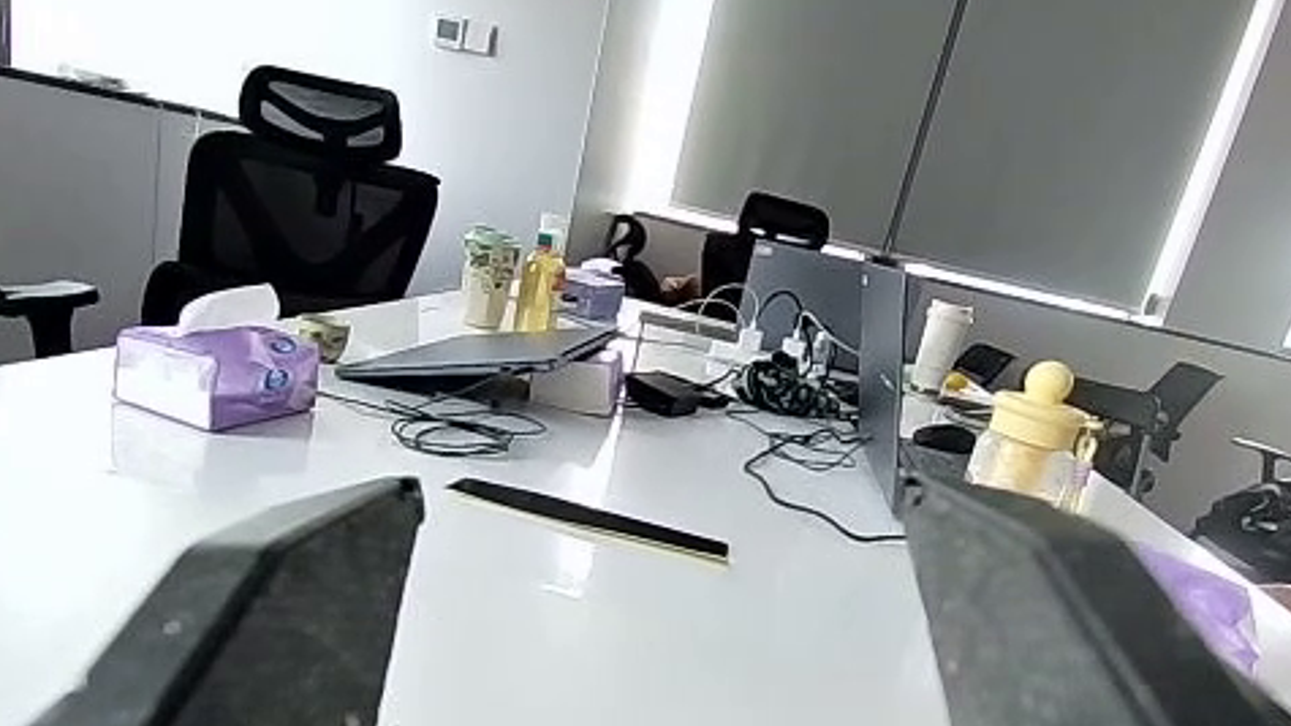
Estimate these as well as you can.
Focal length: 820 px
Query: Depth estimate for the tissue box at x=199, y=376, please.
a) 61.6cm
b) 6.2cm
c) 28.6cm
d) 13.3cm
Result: a
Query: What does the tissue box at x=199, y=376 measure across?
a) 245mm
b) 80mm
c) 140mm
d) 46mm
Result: b
